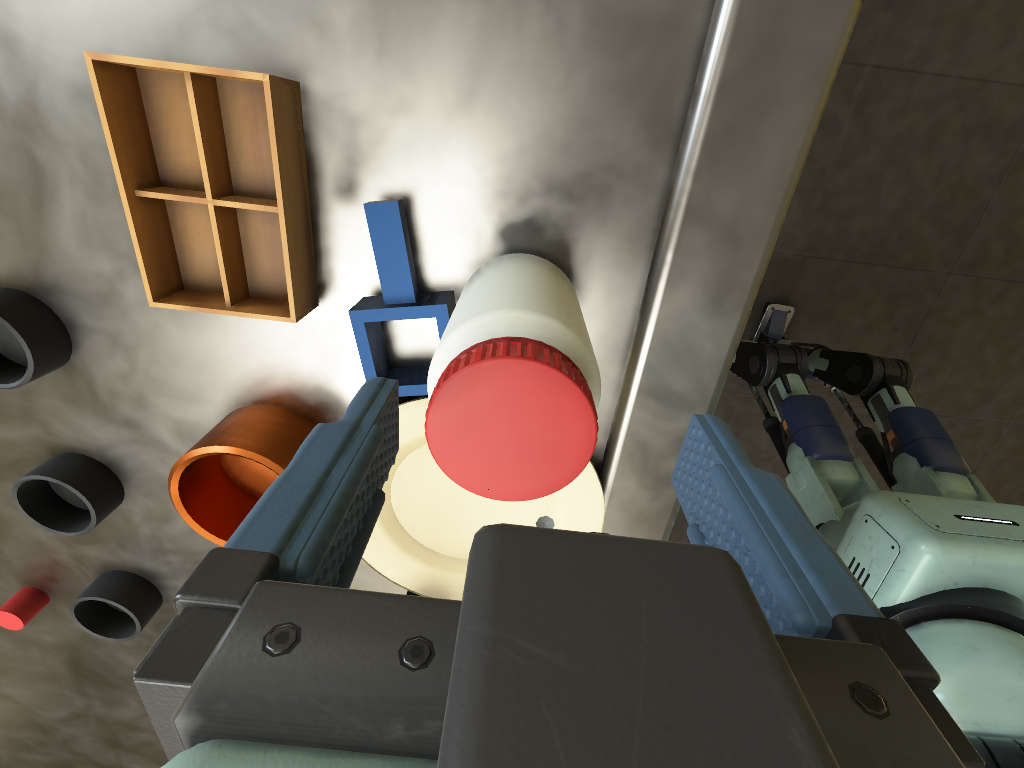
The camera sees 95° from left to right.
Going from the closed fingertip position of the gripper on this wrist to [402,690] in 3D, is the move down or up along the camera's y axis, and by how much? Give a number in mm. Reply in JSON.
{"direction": "down", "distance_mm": 22}

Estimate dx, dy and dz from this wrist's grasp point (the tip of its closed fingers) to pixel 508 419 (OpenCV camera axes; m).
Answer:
(-0.011, -0.002, 0.022)

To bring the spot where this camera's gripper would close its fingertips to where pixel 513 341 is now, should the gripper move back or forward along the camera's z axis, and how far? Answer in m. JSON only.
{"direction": "forward", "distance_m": 0.027}

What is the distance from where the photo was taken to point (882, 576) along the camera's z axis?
48.3 centimetres

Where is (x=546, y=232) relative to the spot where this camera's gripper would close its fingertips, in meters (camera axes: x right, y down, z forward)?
(0.012, -0.111, 0.136)

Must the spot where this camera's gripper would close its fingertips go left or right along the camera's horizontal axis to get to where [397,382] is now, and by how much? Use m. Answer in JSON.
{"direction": "left", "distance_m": 0.046}

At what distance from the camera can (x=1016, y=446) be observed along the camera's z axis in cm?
142.0

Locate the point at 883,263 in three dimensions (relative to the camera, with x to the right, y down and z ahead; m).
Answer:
(0.943, -0.306, 1.185)

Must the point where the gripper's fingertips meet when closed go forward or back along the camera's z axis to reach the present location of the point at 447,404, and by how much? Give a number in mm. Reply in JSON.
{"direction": "forward", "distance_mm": 20}

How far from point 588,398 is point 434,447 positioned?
6.4cm

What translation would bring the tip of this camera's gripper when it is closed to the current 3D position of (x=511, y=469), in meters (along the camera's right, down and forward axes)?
(-0.010, 0.019, 0.033)

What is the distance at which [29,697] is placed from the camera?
56.1cm

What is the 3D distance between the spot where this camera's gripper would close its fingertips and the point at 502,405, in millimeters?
25

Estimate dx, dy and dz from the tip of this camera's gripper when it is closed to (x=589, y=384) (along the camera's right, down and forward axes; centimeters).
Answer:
(2.4, -1.6, 4.4)

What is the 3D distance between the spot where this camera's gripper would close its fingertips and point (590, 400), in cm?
3.2

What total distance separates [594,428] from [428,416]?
0.211ft

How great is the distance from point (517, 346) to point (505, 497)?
0.065 meters

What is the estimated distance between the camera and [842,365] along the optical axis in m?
0.921

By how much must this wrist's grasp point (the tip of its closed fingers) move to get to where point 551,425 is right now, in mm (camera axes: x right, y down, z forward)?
(6, 0, 23)

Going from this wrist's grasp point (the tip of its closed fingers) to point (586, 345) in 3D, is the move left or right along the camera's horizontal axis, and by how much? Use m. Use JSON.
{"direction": "right", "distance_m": 0.023}
